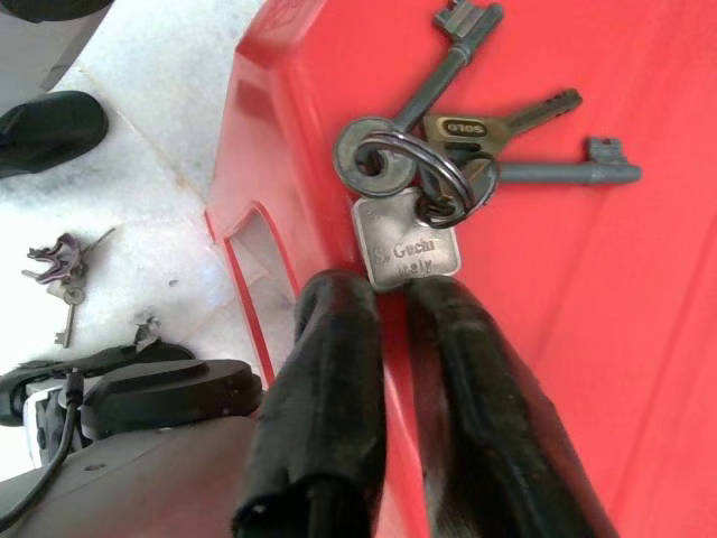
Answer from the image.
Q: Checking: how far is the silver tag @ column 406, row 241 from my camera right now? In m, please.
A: 0.10 m
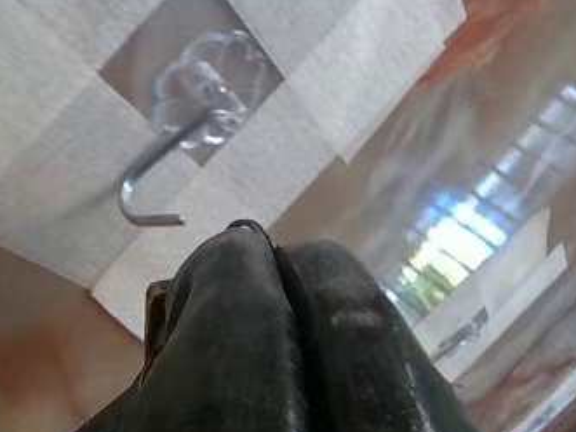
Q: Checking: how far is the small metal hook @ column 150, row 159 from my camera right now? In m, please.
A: 0.13 m
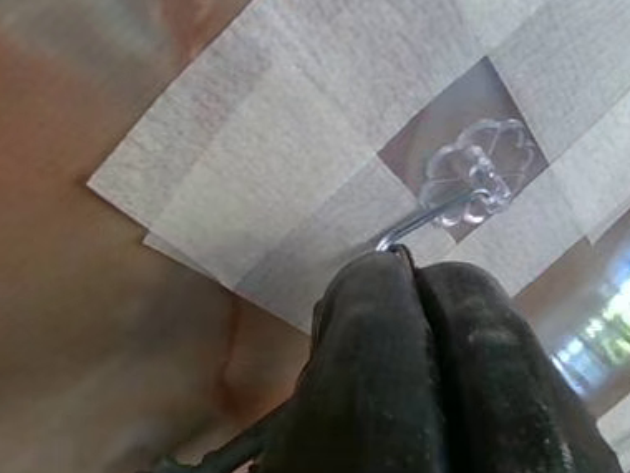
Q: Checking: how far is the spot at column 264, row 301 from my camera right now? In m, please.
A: 0.13 m
